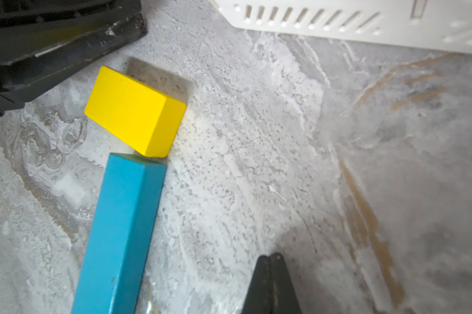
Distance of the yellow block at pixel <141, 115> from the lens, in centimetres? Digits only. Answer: 12.3
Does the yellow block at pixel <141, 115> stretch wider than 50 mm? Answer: nope
